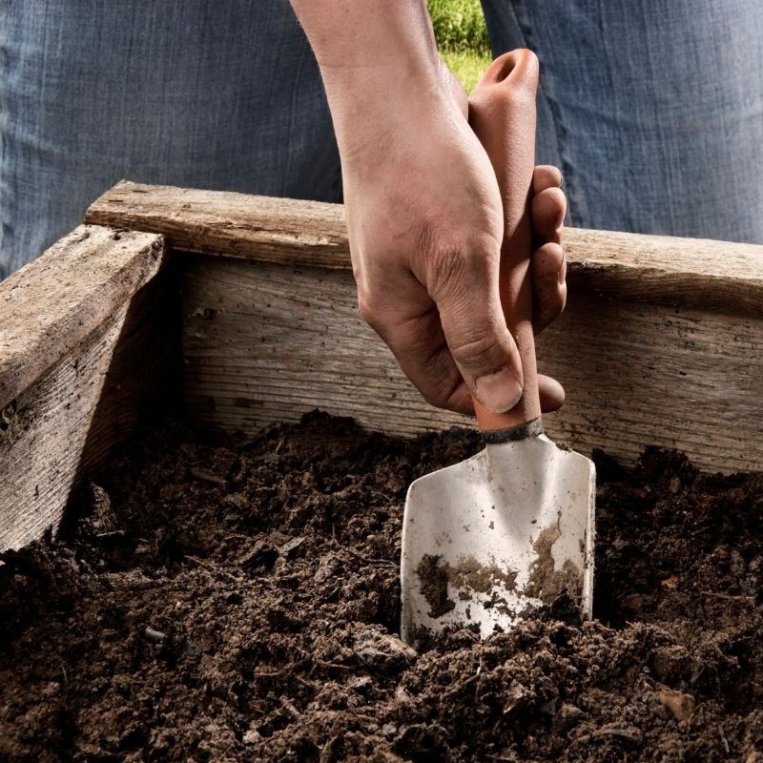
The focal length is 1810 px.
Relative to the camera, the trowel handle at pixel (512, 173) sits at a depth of 0.76 m.
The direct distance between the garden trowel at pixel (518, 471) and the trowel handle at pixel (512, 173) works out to 0.13 m.
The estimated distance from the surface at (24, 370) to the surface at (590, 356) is 0.25 m.
